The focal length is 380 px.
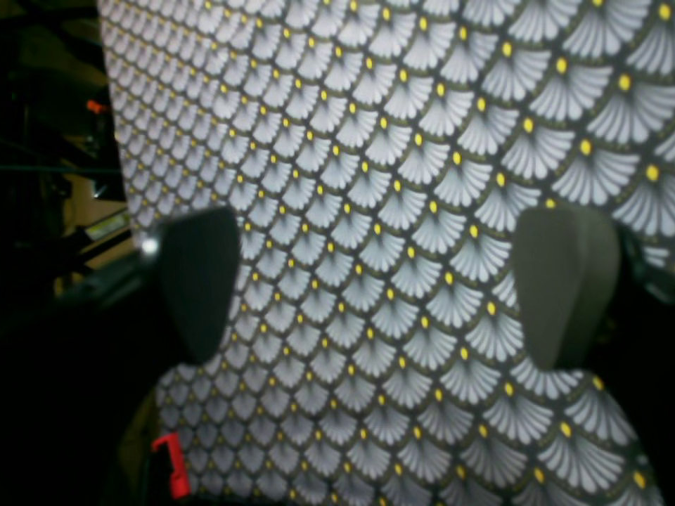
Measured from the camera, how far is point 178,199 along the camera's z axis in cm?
38.4

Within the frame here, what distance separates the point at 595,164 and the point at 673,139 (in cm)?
2.8

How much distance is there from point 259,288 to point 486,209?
18.4 centimetres

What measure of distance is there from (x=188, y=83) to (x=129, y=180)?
0.475 ft

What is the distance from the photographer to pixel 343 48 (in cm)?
24.8

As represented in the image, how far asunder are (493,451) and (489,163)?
145mm

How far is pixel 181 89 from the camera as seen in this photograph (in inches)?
14.93

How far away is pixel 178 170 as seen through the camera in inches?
15.11

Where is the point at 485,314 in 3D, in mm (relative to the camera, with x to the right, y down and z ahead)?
(75, 31, 185)

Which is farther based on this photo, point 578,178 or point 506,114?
point 506,114

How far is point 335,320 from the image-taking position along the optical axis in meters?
0.251

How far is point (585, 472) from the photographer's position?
155 mm

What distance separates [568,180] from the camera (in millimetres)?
160

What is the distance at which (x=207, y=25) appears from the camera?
13.82 inches

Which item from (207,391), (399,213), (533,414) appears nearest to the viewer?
(533,414)

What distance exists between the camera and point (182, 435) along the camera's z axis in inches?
14.58

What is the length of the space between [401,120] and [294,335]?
16.1 cm

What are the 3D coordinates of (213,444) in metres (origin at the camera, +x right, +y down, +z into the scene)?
(-0.105, 0.164, 0.337)

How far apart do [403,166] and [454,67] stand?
0.058m

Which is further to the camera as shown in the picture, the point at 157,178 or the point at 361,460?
the point at 157,178

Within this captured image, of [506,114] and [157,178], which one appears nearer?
[506,114]

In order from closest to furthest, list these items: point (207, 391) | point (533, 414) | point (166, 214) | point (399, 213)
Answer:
point (533, 414) → point (399, 213) → point (207, 391) → point (166, 214)

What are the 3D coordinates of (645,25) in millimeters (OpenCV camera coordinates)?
(125, -93, 141)
